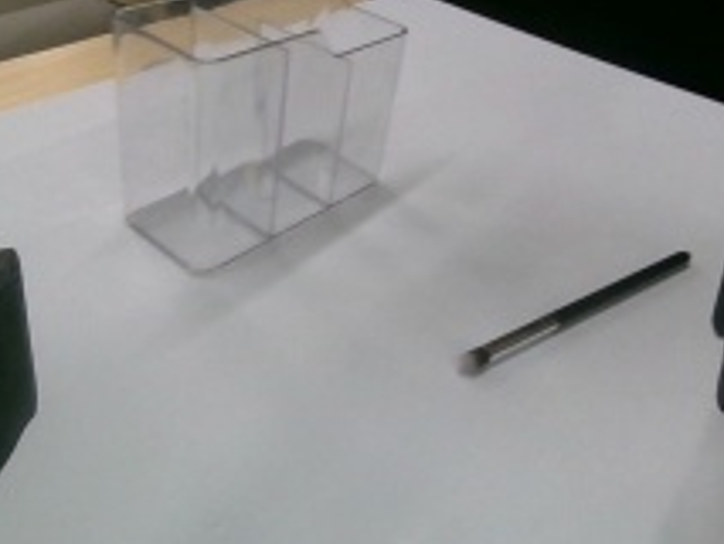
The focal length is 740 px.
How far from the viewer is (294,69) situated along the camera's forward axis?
0.292m

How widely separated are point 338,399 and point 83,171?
18.7cm

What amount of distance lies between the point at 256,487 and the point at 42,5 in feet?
5.223

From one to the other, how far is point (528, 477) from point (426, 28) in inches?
16.19

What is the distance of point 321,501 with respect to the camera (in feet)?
0.795

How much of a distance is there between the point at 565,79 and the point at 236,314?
0.341 m

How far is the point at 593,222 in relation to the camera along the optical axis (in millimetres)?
395

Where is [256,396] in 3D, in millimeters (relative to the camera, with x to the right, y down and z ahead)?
(-39, 45, 271)

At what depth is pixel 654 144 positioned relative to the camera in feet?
1.551

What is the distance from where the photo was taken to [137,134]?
29.8 centimetres

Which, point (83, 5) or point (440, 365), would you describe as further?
point (83, 5)

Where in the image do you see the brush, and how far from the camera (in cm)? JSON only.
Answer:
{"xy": [572, 314], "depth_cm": 32.7}

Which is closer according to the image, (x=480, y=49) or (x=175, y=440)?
(x=175, y=440)

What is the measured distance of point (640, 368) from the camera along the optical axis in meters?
0.314

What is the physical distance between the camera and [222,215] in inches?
12.05

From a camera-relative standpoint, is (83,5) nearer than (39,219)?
No

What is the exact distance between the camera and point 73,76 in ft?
1.555

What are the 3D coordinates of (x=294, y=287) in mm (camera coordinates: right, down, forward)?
(-30, 6, 321)
